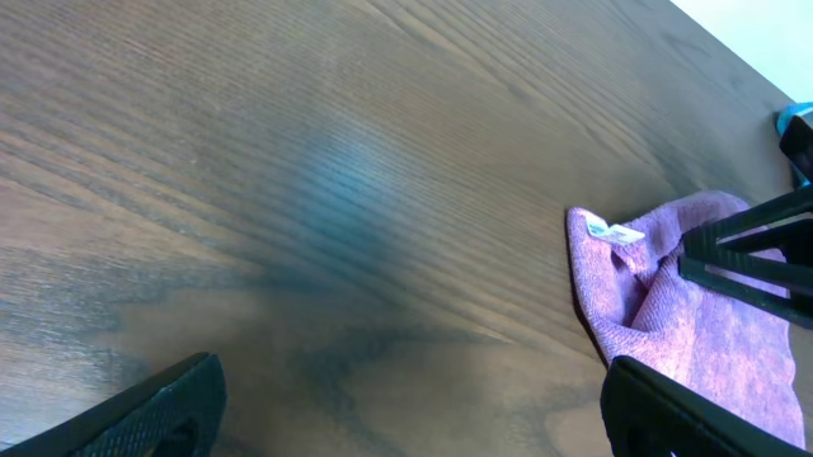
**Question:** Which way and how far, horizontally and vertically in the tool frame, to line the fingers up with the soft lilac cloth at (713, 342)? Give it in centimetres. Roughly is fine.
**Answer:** right by 22cm, down by 13cm

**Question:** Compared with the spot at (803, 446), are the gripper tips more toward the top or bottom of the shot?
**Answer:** top

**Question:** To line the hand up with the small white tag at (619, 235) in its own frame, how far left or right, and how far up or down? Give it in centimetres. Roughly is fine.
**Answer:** right by 14cm, down by 5cm

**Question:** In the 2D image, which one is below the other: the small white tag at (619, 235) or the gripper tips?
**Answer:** the gripper tips

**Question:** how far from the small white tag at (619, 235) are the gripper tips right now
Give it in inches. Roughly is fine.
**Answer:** about 9in

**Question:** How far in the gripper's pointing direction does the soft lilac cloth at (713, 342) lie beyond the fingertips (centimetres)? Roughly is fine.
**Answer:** about 16cm

